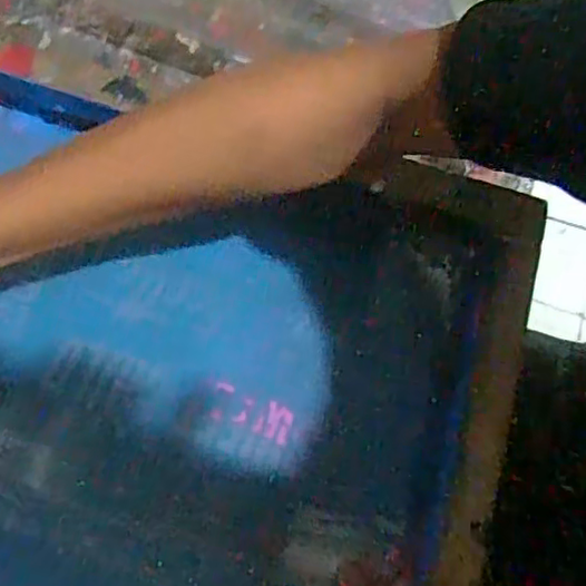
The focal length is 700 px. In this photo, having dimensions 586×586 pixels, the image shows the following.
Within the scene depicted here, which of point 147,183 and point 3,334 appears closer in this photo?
point 147,183

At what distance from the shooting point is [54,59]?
1.505 ft

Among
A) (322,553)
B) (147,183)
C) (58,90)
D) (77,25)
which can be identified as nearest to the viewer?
(147,183)

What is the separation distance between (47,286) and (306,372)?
174mm

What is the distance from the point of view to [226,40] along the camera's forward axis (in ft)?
1.638

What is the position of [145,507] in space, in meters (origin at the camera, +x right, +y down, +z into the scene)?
(-0.084, 0.119, 0.418)

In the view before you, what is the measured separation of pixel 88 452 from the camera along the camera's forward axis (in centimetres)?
42.5

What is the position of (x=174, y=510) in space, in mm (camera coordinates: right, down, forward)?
(-68, 121, 419)

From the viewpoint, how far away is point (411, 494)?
0.417m

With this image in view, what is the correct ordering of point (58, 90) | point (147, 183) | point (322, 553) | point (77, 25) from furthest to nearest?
point (77, 25), point (58, 90), point (322, 553), point (147, 183)

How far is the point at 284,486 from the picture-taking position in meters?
0.425

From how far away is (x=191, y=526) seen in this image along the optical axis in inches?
16.42

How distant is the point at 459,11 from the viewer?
522mm

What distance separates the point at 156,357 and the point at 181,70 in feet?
0.695

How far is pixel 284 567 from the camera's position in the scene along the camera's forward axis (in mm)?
407

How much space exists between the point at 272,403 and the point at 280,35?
268 mm

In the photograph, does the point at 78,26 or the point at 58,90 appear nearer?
the point at 58,90

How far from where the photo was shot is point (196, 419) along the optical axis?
43.7 centimetres

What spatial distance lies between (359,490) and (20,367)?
0.214 metres

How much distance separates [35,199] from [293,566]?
240 mm

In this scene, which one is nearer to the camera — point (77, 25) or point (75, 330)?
point (75, 330)

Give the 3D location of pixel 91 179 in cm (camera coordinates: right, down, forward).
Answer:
(-9.9, -5.6, 33.7)

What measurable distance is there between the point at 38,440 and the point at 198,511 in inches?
4.04
